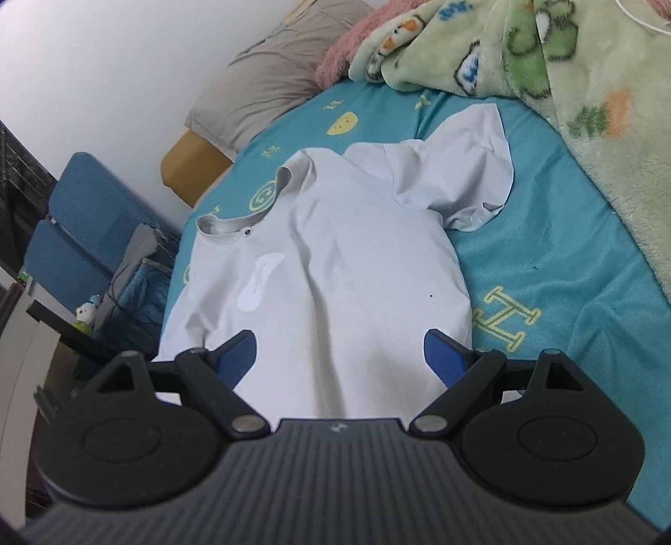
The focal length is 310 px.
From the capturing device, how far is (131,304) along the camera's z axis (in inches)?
32.82

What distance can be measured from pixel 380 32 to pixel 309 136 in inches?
10.06

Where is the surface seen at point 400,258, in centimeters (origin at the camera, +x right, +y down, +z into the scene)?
(4.7, -0.3, 24.7)

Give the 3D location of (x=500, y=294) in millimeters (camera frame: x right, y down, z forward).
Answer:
(113, 23, 201)

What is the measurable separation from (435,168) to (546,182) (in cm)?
11.5

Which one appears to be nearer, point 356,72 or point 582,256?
point 582,256

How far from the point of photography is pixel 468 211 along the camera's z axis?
258mm

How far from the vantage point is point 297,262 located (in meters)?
0.337

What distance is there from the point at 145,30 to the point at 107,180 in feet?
2.082

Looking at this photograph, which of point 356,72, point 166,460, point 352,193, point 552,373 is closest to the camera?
point 166,460

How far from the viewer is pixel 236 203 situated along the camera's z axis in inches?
24.20

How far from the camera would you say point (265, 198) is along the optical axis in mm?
533

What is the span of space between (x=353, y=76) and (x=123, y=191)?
1073 millimetres

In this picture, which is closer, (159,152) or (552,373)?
(552,373)

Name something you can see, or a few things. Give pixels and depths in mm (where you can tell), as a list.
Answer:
- white short-sleeved shirt (335, 260): 299 mm
- teal bedsheet (544, 272): 191 mm
- grey pillow (268, 83): 808 mm
- tan headboard (188, 163): 952 mm
- green plush blanket (587, 83)

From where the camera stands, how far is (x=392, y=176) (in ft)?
1.032

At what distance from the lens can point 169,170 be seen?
3.219 feet

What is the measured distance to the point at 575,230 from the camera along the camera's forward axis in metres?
0.191
